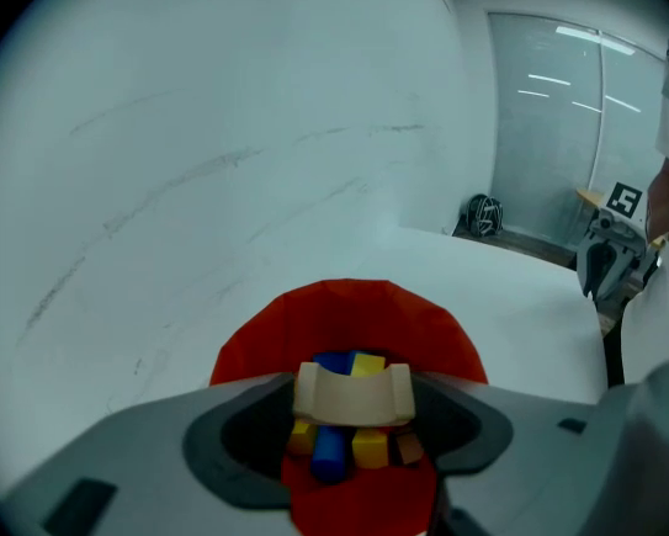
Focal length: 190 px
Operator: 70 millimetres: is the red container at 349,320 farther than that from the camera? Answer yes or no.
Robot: Yes
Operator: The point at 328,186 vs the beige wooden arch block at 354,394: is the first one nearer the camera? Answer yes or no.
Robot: No
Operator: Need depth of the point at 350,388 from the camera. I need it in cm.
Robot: Somewhere near 8.5 centimetres.
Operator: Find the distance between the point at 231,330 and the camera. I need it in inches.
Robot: Close to 9.9 inches.
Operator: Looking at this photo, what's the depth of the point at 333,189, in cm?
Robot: Somewhere near 34.3 centimetres.
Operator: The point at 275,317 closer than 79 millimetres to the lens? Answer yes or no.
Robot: No
